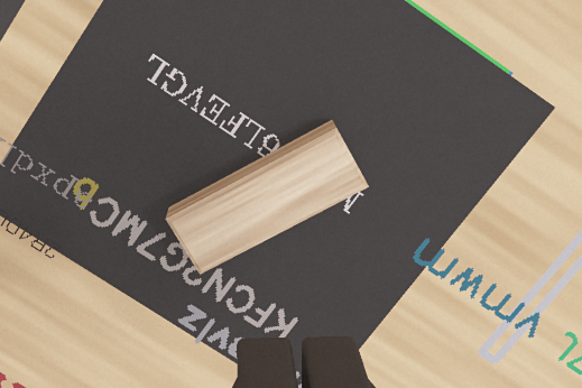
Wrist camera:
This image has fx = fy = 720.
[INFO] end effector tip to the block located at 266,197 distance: 3 inches
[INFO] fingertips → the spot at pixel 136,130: 4 inches
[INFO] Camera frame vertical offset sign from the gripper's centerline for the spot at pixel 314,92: up
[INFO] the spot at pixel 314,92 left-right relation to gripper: right
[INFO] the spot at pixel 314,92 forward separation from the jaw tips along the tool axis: 3 inches
